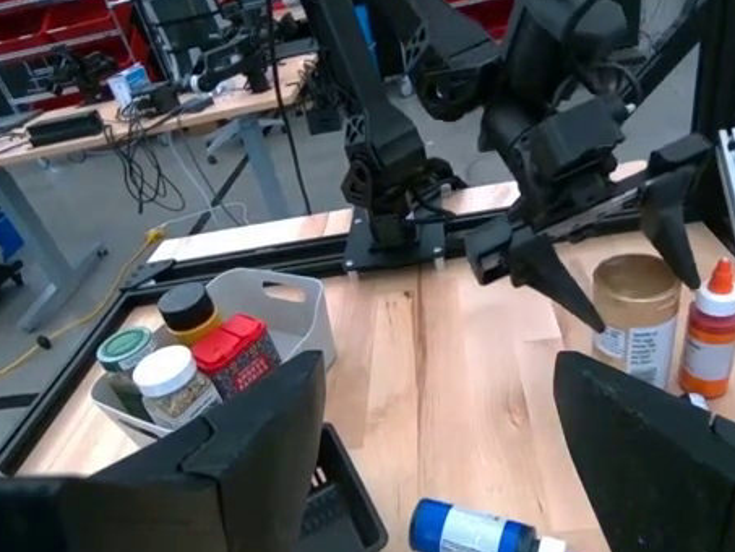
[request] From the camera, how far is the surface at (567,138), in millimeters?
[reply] 327 millimeters.
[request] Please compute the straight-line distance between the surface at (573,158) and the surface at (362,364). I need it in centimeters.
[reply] 28.9 centimeters.
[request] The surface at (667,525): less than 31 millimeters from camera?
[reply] No.
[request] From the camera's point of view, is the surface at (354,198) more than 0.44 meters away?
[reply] Yes.
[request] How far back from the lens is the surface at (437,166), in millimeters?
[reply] 778 millimeters.
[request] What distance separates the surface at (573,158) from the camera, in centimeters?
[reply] 32.7 centimeters.
